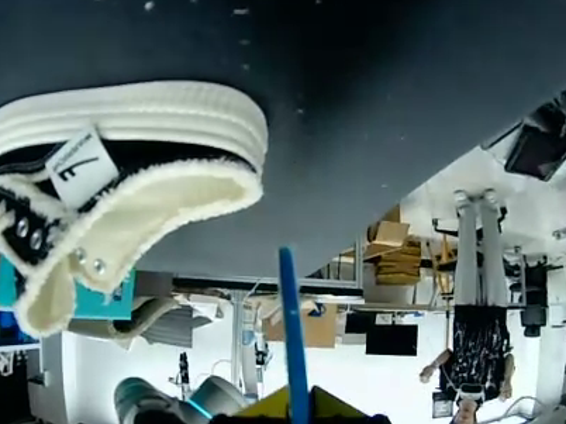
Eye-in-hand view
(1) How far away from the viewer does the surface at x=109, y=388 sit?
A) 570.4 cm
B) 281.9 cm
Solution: B
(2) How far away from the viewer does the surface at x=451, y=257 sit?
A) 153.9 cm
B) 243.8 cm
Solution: B
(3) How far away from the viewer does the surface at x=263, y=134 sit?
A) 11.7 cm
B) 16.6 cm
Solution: B
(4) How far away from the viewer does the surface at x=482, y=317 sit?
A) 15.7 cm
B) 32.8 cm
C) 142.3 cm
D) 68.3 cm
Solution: C
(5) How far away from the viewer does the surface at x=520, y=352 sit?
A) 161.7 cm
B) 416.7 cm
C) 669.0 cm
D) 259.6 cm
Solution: D
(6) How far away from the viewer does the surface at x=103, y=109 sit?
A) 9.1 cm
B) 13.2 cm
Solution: B
